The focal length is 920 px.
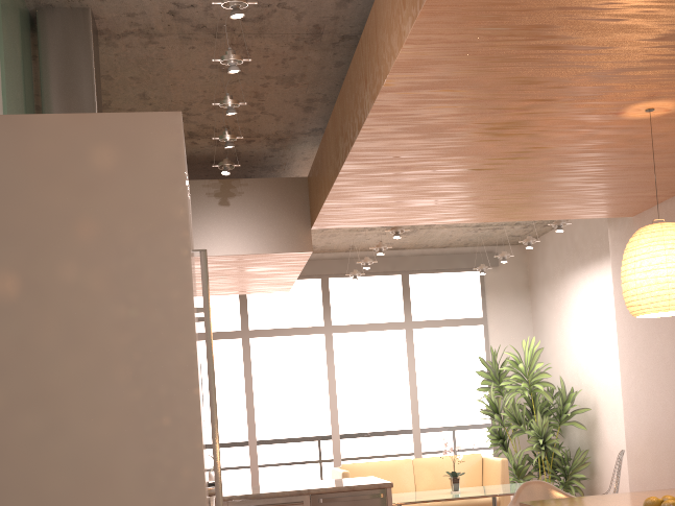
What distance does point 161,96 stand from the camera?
19.2ft

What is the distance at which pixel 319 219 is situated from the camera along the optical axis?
6.74 meters

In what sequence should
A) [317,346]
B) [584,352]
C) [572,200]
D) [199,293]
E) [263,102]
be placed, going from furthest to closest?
[317,346], [584,352], [199,293], [572,200], [263,102]

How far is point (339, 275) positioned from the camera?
37.8ft

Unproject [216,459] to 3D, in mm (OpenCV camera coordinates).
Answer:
(-408, 690, 3037)

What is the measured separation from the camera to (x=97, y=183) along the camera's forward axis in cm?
266

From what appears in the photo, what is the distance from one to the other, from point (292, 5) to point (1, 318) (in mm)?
2674

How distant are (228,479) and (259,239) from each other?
4.87 m

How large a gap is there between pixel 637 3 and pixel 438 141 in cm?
166

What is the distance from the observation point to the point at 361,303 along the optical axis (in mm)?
11495

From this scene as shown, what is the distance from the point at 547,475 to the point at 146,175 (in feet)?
31.8

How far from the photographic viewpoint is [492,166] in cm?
560

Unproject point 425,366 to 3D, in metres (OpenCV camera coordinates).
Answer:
(1.10, 1.42, 11.45)

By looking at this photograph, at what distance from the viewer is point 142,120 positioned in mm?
2716

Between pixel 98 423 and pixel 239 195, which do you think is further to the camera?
pixel 239 195

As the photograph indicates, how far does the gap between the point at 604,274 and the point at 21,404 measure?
26.1 ft

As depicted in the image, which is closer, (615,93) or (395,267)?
(615,93)

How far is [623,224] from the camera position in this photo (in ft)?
24.9

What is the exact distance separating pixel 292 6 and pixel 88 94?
42.7 inches

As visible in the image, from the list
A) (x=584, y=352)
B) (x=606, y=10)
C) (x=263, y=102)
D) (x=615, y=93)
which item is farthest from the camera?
(x=584, y=352)

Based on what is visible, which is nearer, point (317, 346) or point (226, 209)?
point (226, 209)

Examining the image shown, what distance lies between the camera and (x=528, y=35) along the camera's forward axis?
12.2ft

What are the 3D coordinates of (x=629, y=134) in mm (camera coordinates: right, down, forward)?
(1593, -642, 5117)
